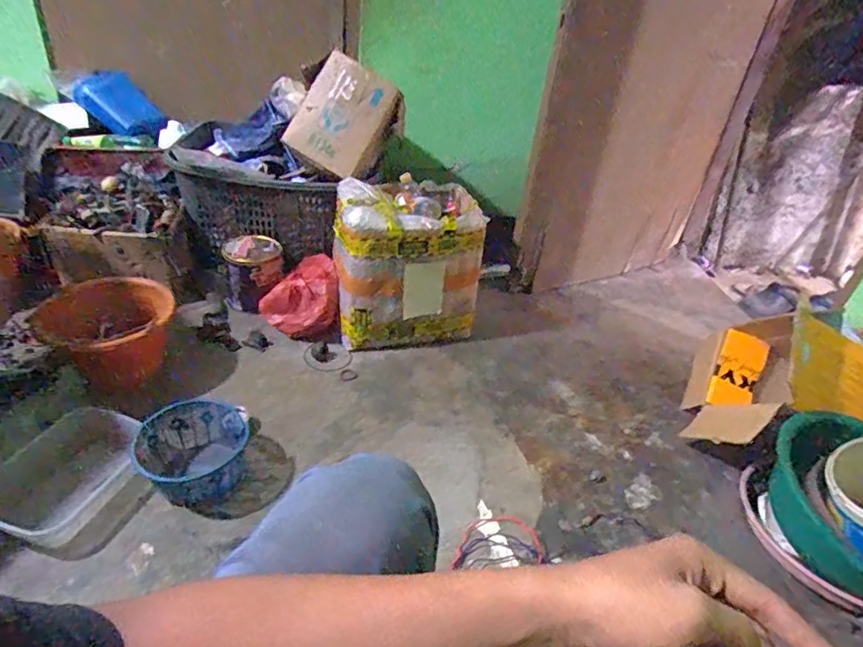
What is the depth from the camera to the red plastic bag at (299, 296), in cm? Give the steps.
Edges: (267, 322), (332, 260)
True span across the line of sight ≈ 22.4 cm
Apparent span = √((332 - 267)² + (322 - 260)²) = 90 px
Focal length ≈ 540 px
Distance from the camera = focal length × true span / apparent span = 540 × 22.4 / 90 = 134.4 cm
